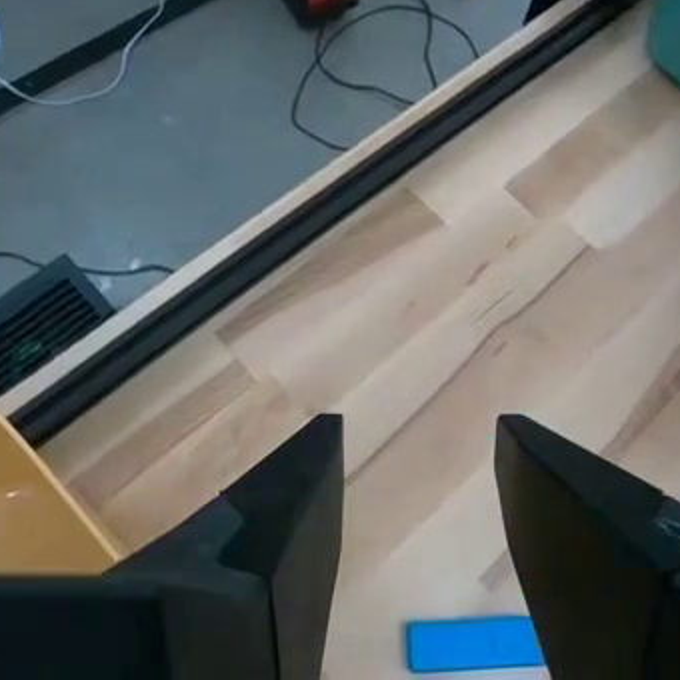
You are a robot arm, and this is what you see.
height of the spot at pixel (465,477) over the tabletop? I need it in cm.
0.0
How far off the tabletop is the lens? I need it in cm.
39.6
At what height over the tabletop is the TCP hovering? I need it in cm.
28.8
